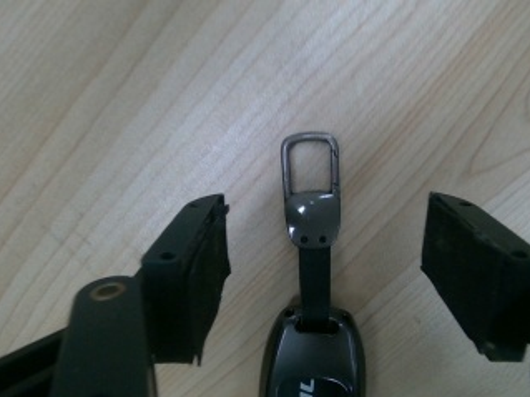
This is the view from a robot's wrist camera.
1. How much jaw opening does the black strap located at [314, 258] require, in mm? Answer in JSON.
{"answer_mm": 11}
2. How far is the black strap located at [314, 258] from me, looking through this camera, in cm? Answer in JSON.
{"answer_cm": 13.5}
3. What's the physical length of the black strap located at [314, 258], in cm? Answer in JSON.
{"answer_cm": 3.0}
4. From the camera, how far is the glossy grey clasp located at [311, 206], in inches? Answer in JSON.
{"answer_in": 5.2}
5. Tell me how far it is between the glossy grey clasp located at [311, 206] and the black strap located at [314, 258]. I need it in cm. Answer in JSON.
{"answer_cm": 2.0}
